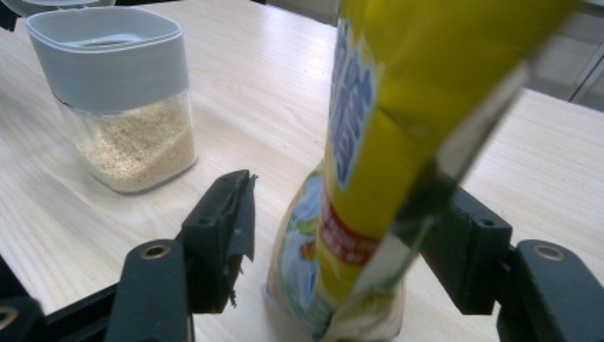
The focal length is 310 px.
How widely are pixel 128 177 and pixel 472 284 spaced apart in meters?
0.212

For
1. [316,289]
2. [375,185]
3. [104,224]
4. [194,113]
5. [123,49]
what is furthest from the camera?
[194,113]

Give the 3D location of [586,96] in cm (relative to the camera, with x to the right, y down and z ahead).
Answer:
(115.5, -30.6, 124.2)

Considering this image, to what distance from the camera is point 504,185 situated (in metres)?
0.272

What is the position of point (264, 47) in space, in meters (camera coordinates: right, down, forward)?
(-0.055, -0.189, 0.468)

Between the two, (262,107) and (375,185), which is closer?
(375,185)

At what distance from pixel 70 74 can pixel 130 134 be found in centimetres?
4.7

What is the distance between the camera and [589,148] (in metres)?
0.329

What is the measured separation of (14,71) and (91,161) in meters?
0.238

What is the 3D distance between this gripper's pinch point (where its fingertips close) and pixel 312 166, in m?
0.157

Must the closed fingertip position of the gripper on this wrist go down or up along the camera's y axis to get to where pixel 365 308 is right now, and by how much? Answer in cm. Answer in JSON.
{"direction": "down", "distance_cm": 3.5}

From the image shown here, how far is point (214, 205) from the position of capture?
0.078m

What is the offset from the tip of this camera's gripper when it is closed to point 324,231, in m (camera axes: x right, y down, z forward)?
(-0.003, 0.006, -0.038)

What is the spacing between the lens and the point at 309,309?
0.335ft

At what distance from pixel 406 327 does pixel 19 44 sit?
53.0 centimetres

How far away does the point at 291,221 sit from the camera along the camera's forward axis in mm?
143

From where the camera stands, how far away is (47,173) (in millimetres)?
232

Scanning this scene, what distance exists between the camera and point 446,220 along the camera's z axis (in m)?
0.082

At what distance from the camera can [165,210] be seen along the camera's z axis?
8.46 inches

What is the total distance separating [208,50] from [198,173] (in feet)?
0.873

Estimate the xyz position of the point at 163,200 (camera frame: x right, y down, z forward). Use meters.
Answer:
(-0.098, 0.020, 0.221)

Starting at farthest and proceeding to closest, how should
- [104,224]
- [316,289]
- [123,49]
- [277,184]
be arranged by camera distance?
[277,184] > [104,224] > [123,49] > [316,289]

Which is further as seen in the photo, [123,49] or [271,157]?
[271,157]

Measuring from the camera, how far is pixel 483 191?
264mm

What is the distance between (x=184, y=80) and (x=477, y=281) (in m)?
0.202

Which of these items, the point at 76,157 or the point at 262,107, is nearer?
the point at 76,157

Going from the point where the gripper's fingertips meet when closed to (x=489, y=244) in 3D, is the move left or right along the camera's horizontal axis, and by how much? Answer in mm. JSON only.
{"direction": "right", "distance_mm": 34}
